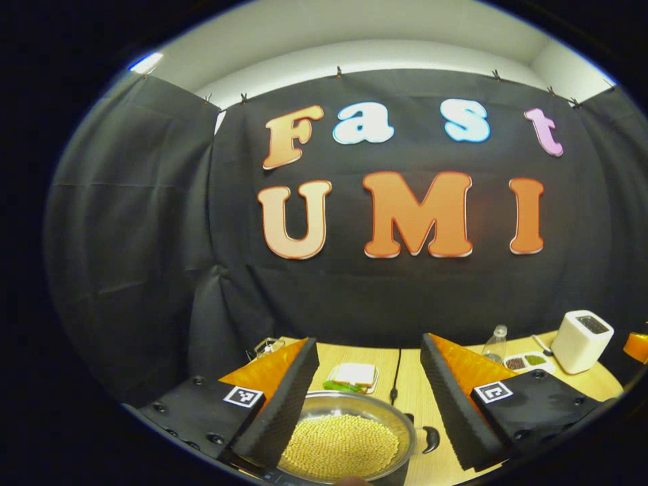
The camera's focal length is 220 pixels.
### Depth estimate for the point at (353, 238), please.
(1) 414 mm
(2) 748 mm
2

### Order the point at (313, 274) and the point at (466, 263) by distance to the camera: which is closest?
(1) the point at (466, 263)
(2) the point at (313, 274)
1

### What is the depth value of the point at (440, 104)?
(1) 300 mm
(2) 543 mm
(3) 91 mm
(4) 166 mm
2

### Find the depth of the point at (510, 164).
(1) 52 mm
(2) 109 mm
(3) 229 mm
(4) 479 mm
4

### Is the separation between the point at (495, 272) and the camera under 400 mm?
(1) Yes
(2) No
2

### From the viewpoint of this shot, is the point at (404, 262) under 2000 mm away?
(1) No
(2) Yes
2

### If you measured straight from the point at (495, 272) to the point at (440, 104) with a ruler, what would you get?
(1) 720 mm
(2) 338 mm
1

